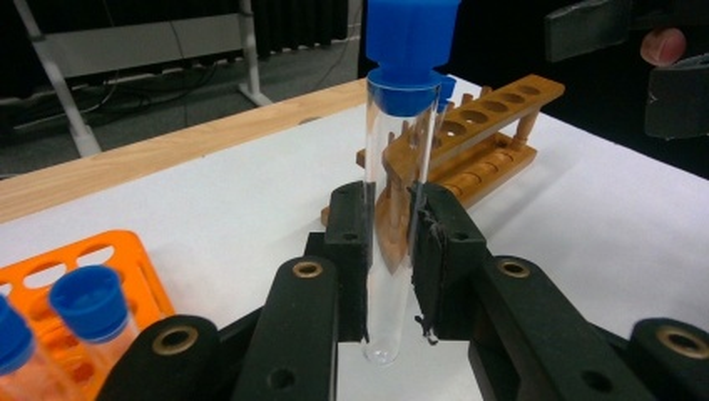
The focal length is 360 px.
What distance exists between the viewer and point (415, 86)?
0.191 feet

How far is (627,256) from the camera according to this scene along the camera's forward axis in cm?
29.3

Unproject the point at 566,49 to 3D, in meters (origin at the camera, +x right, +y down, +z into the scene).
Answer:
(0.117, -0.084, 0.199)

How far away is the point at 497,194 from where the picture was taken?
1.129ft

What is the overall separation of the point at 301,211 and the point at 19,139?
1742mm

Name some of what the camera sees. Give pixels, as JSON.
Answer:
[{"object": "clear test tube", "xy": [393, 208]}]

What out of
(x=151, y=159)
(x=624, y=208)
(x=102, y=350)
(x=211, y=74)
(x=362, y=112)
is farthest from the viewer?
(x=211, y=74)

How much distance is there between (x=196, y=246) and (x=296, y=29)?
2.33m

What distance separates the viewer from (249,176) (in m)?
0.34

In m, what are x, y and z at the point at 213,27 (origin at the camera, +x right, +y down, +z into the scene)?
(-0.609, -0.748, 1.555)

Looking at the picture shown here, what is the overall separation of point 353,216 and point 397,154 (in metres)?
0.02

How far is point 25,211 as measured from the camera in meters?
0.31

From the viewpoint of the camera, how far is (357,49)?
2.53 m

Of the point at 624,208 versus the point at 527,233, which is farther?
the point at 624,208

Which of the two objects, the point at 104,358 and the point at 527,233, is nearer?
the point at 104,358

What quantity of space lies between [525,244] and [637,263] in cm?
8.8

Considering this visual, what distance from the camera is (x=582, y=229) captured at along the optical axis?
314 millimetres

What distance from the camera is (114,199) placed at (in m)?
0.30
